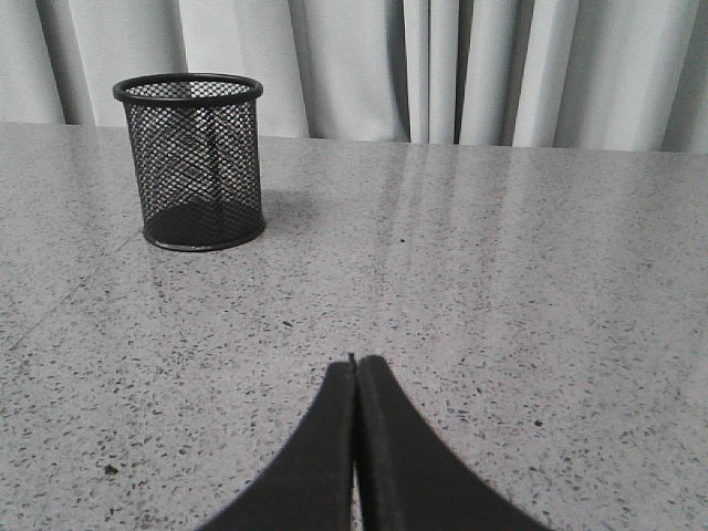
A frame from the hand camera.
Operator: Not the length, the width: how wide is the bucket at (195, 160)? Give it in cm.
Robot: 7.4 centimeters
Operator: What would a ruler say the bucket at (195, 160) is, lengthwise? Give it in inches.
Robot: 4.8 inches
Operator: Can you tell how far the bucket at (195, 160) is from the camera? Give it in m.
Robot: 0.326 meters
